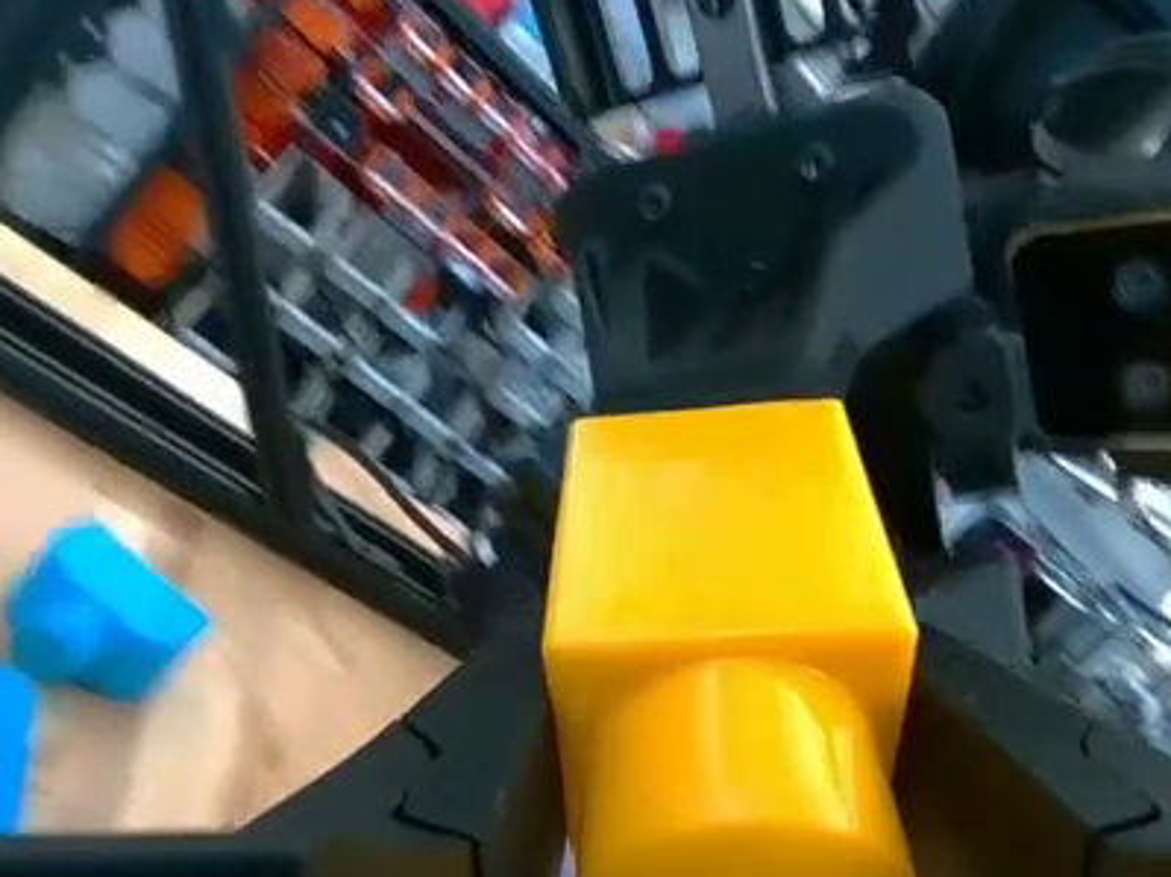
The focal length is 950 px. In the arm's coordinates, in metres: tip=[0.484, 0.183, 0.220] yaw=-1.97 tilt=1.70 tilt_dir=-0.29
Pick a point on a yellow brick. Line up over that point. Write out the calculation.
Yellow brick: pixel (720, 673)
Going straight down, the gripper lands at: (708, 635)
Error right in the picture: about -0.007 m
Error up in the picture: about -0.030 m
Picture right, in the arm's axes = (cos(yaw), sin(yaw)) = (cos(-1.97), sin(-1.97)) = (-0.389, -0.921)
Picture up, in the arm's axes = (-sin(yaw), cos(yaw)) = (0.921, -0.389)
Move = error right * picture right + error up * picture up = -0.007 * (-0.389, -0.921) + (-0.030) * (0.921, -0.389) = (-0.025, 0.018) m
Goal = tip + move = (0.484, 0.183) + (-0.025, 0.018) = (0.459, 0.201) m
Distance to move = sqrt((-0.025)^2 + 0.018^2) = 0.031 m
Already lined up (within 0.02 m)? 0.031 >= 0.02, so no
